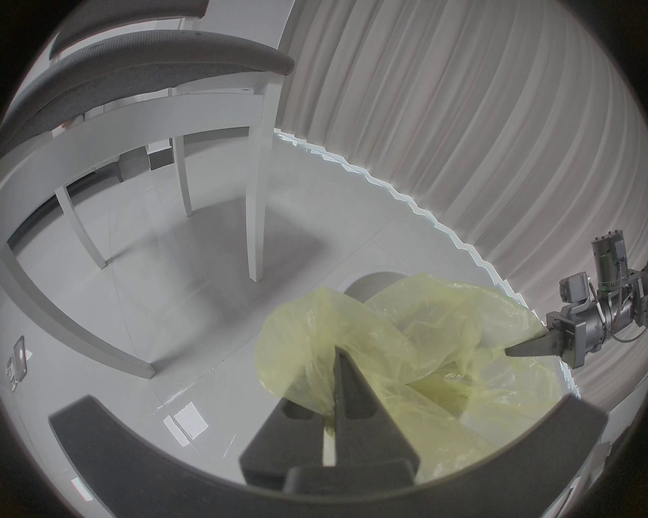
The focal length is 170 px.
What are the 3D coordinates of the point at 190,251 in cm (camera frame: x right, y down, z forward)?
(-38.3, -2.6, 42.3)

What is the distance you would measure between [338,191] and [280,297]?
0.717 metres

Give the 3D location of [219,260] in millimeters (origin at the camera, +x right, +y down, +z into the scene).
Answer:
(-289, 1, 435)

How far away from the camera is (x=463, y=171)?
32.89 inches

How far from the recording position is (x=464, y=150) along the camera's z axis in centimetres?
76.6

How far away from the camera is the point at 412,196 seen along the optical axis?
1144 mm

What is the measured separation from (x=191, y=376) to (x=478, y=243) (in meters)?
1.544

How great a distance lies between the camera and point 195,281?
14.78 inches

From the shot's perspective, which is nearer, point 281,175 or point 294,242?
point 294,242

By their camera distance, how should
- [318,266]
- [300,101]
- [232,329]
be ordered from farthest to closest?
[300,101] → [318,266] → [232,329]

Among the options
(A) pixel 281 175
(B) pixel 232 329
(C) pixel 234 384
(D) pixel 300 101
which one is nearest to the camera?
(C) pixel 234 384

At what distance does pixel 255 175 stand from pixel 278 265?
0.290 meters

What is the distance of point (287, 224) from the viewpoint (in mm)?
611

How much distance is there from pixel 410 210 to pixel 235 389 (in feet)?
4.097

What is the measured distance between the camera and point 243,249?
48.7 centimetres

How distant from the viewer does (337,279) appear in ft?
1.694

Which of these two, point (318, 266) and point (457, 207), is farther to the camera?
point (457, 207)

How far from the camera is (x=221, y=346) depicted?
305 millimetres

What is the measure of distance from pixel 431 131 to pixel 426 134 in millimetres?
37

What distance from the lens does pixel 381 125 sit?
40.18 inches

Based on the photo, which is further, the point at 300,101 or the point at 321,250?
the point at 300,101

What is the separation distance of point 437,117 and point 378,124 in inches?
16.21

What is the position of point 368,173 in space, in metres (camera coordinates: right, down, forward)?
(0.342, -0.678, 1.257)
